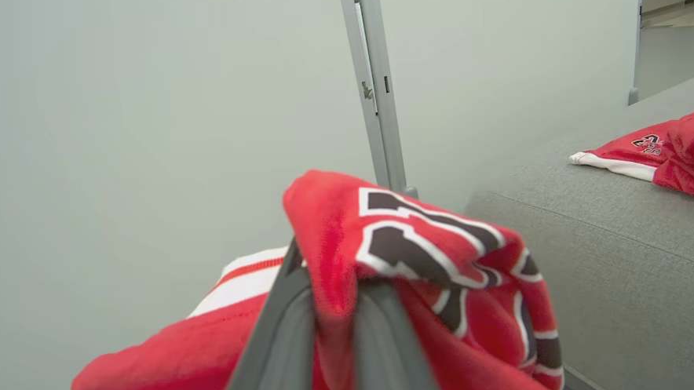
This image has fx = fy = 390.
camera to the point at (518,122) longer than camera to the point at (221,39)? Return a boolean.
True
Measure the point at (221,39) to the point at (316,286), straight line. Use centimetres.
65.2
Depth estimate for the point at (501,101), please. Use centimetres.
98.5
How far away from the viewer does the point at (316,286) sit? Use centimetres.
7.7
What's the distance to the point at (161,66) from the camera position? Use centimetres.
59.3
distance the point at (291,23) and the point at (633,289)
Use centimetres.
63.0
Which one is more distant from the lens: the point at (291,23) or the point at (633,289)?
point at (291,23)
